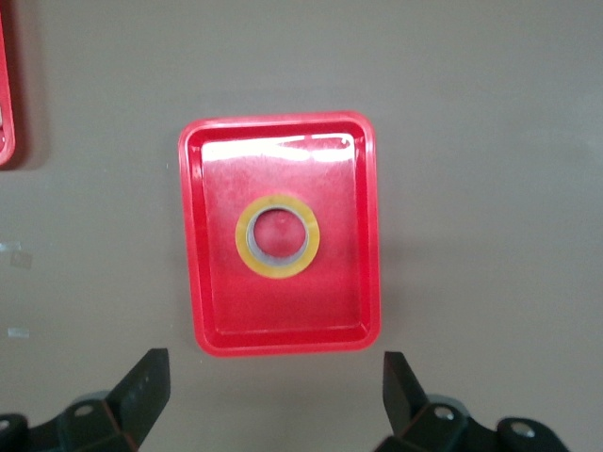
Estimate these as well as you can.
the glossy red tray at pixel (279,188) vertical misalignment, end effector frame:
Up 7.3 centimeters.
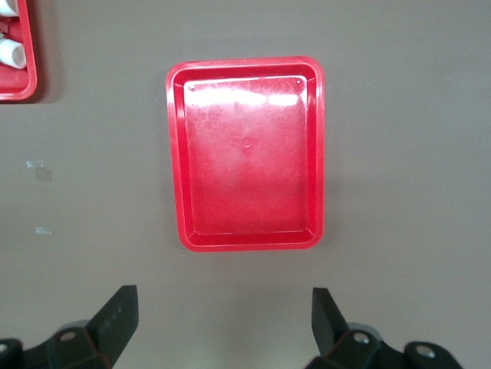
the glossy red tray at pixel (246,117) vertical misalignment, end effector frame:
Up 13.8 centimeters.
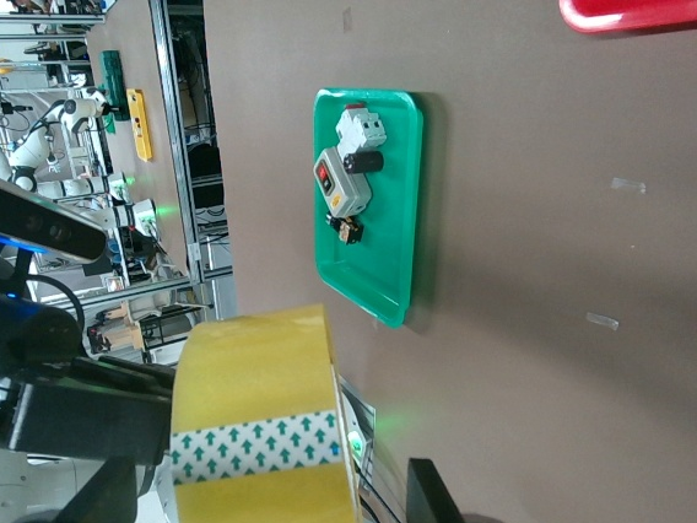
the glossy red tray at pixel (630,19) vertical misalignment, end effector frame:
Up 24.3 centimeters.
